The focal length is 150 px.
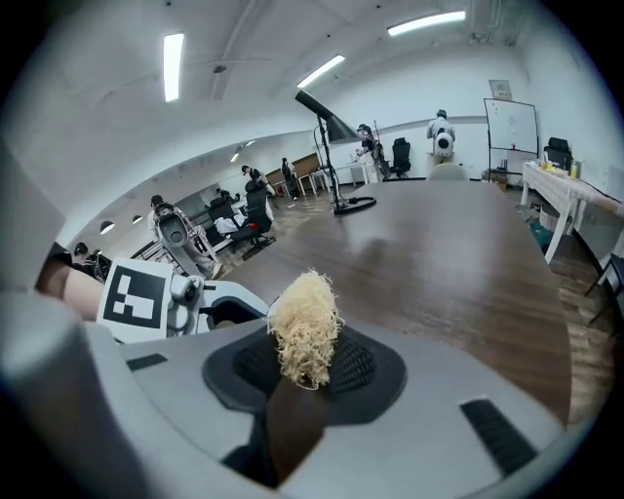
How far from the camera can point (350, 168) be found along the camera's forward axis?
4044 millimetres

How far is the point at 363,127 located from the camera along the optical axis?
2.612 m

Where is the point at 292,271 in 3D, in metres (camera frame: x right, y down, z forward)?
(-0.048, 0.069, 0.378)

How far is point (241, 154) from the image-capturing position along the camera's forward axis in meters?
4.631

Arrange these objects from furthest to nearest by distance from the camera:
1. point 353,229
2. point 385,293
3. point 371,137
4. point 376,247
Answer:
point 371,137 > point 353,229 > point 376,247 > point 385,293

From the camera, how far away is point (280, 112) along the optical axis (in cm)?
320.0

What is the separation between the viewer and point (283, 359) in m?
0.080

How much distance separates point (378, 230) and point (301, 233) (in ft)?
0.938

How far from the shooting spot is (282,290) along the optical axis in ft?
1.069

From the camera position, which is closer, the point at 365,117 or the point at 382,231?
the point at 382,231

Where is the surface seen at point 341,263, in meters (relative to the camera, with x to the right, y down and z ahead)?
(0.073, 0.045, 0.344)

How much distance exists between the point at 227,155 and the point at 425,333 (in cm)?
638.1

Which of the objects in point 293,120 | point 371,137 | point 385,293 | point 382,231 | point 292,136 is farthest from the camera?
point 292,136

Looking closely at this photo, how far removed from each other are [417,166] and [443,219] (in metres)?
3.912

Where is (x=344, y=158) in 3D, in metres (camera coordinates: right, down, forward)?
(1.024, -2.651, 4.031)

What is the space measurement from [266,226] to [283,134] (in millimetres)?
3096

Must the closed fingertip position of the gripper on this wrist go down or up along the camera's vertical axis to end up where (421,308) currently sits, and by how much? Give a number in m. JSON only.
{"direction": "down", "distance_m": 0.045}

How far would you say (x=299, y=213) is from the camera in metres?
3.646

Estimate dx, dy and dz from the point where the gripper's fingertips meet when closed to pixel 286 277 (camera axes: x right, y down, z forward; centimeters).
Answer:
(-5.7, 3.0, 25.9)

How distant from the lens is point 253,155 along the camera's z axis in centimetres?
478.4

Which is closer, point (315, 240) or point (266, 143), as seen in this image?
point (315, 240)

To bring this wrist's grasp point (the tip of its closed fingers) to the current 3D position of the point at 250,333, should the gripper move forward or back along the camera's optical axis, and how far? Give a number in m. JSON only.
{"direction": "back", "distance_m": 0.034}

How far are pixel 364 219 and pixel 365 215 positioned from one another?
0.037 meters

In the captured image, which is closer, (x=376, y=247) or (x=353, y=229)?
(x=376, y=247)

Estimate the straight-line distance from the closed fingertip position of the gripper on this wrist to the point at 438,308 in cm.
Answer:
21.5

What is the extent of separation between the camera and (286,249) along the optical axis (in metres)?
0.500

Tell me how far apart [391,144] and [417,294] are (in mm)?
4381
